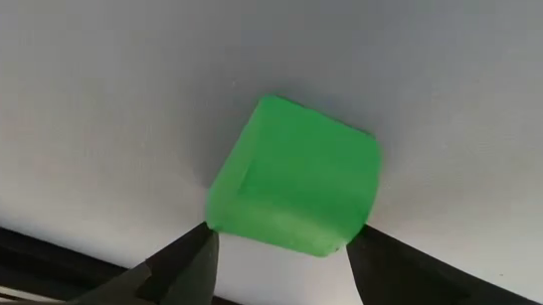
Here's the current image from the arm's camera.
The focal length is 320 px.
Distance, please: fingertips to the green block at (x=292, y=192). 38 millimeters
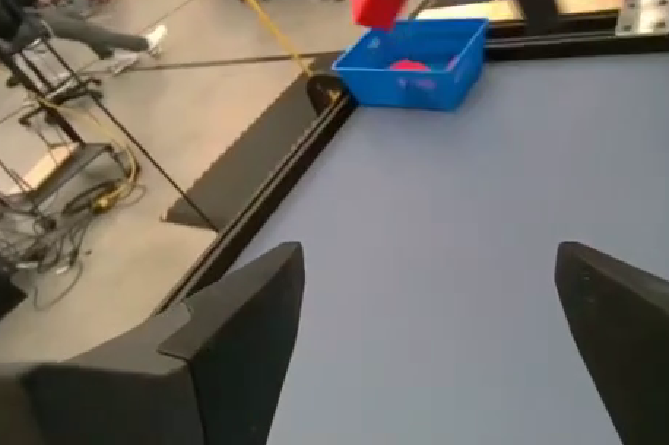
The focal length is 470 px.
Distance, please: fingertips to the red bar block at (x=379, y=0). 254 millimeters
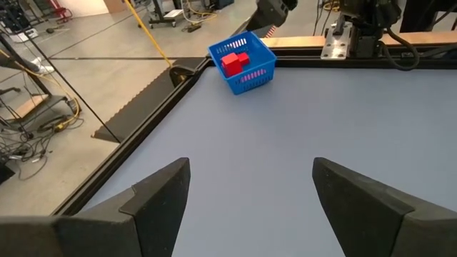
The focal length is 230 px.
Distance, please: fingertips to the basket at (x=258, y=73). 389 millimeters
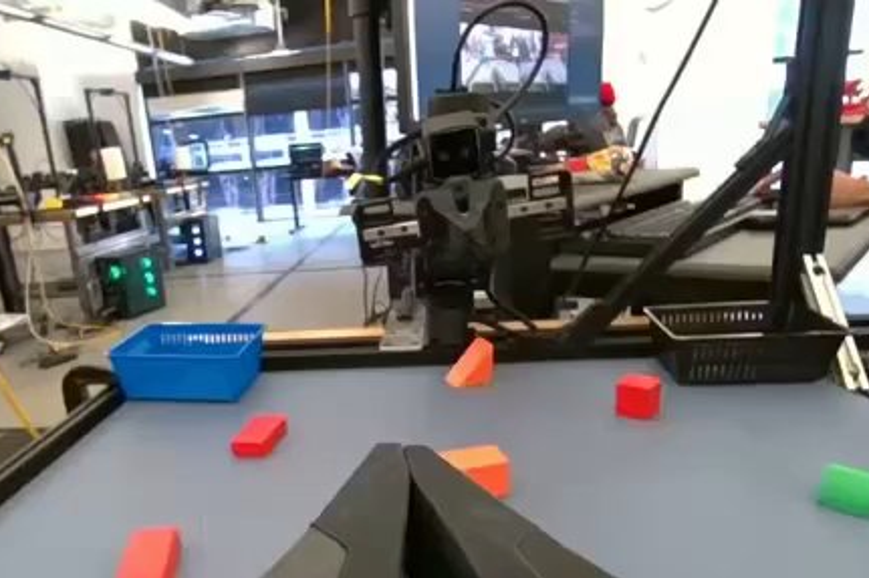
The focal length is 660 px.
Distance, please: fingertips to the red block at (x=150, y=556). 341 millimeters
